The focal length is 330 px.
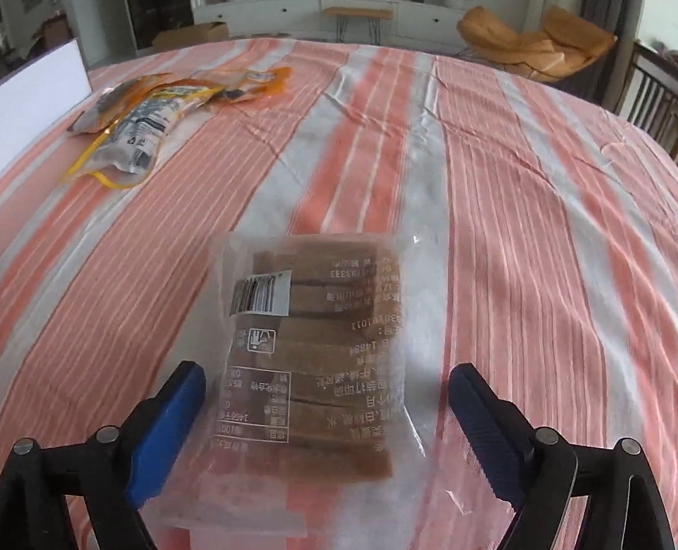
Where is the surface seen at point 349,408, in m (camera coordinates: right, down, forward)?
(0.003, 0.041, 0.096)

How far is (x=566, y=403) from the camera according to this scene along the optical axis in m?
0.11

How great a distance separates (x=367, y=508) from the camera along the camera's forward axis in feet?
0.29

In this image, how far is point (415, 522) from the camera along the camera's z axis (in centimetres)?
8.5

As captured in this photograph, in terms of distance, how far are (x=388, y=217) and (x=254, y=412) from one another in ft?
0.38

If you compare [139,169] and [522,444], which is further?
[139,169]

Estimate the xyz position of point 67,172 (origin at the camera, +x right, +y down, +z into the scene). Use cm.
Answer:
(-23.9, -9.2, 21.1)

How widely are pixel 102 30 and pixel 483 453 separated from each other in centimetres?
484.5

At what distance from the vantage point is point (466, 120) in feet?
0.82

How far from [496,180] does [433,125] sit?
0.07m

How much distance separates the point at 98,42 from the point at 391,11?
3.50 meters

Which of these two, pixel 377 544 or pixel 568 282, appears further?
pixel 568 282

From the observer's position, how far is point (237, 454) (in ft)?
0.33

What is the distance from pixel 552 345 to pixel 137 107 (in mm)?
330

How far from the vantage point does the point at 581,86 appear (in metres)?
1.56

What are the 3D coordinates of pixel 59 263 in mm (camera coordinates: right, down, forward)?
(-168, -7, 148)

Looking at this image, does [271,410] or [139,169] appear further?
[139,169]

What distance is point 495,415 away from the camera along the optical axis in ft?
0.25

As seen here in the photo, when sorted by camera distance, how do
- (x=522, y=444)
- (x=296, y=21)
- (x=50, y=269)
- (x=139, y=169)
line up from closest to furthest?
(x=522, y=444) → (x=50, y=269) → (x=139, y=169) → (x=296, y=21)

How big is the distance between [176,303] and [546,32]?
7.659 ft

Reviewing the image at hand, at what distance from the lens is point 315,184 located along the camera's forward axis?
18.6 centimetres

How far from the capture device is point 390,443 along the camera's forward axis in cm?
10.3

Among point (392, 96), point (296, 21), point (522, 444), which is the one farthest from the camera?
point (296, 21)
